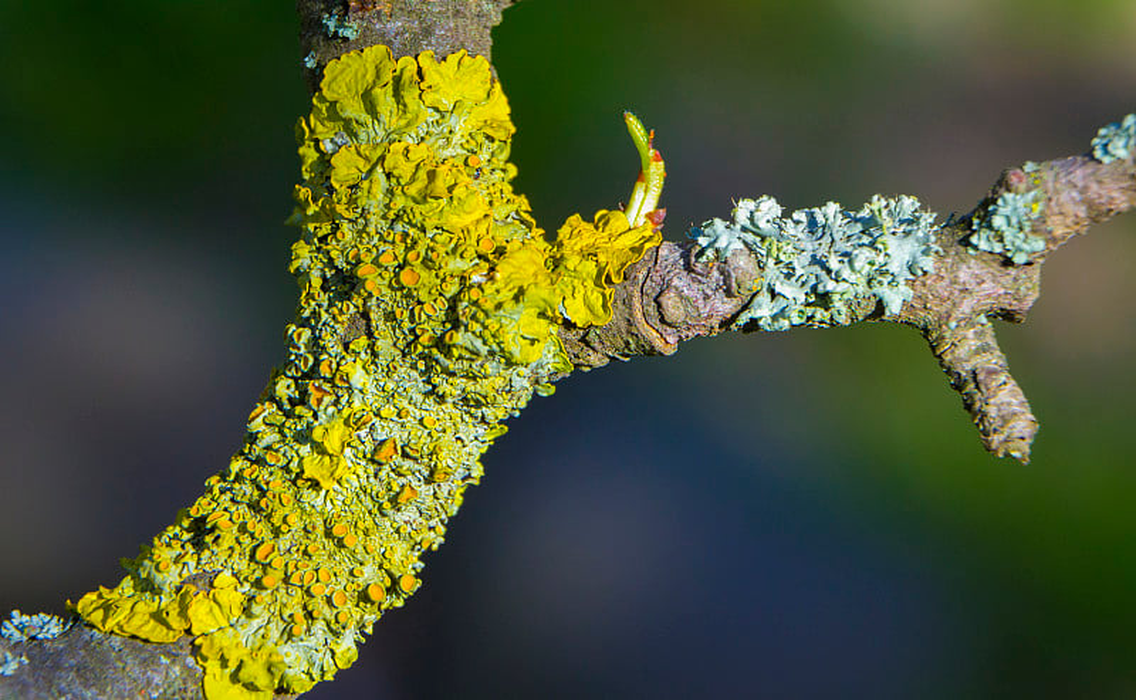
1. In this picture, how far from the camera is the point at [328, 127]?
Around 0.110 m.
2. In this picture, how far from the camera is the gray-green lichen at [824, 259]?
Around 0.105 m.
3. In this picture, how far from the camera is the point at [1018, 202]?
Around 0.095 m.
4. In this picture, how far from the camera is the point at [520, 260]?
Around 0.103 m.
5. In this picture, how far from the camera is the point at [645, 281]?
Around 0.107 m.
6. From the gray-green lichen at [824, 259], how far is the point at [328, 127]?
Around 0.053 m.
